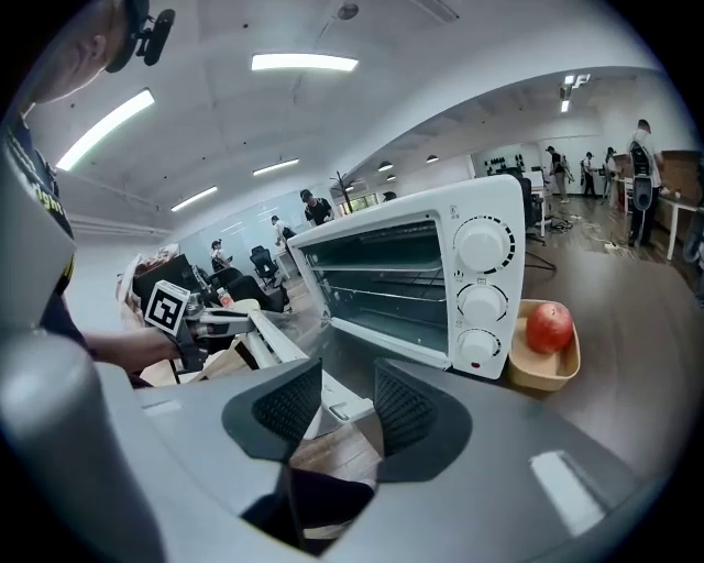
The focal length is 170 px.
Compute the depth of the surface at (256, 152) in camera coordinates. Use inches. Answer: 134.2in
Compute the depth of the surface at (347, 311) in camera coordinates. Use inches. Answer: 18.2in
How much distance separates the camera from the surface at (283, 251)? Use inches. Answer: 173.8in
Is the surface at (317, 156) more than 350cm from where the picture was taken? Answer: yes
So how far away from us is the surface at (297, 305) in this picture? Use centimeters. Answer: 261.6cm
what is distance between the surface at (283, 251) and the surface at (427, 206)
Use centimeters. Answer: 476.7cm
